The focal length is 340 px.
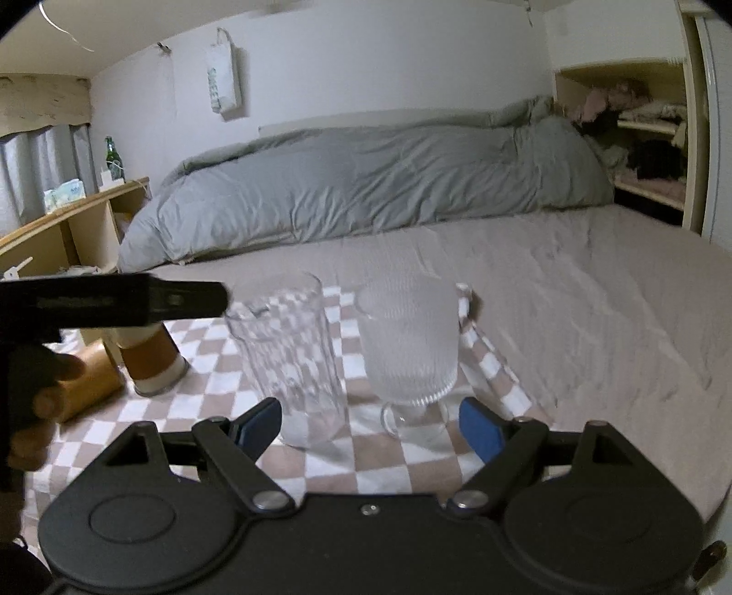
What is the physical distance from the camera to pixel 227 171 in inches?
41.43

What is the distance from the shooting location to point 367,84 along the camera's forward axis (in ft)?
3.77

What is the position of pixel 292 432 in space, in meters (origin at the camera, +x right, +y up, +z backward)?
(-0.067, -0.093, -0.265)

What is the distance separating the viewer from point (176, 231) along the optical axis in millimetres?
946

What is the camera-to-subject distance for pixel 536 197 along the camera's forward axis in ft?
3.35

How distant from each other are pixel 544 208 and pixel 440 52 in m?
0.81

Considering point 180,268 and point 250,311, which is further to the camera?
point 180,268

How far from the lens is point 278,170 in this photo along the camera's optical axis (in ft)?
3.42

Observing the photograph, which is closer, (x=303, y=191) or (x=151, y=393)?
(x=151, y=393)

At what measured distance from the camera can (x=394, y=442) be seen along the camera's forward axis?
26.3 cm

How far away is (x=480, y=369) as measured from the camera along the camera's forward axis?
16.32 inches

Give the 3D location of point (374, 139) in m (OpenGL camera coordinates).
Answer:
(0.001, 0.659, -1.137)

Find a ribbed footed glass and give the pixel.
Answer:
(409, 347)

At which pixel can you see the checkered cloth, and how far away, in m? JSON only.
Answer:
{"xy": [219, 375], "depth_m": 0.362}

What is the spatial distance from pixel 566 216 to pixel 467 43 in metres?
0.89

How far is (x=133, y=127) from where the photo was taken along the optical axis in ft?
3.44

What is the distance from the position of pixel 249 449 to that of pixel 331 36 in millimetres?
1501

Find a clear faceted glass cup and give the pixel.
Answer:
[290, 361]

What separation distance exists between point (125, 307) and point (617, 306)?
0.67 meters

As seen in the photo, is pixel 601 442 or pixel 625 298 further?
pixel 625 298

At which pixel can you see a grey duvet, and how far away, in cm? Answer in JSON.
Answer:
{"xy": [366, 182], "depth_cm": 103.0}
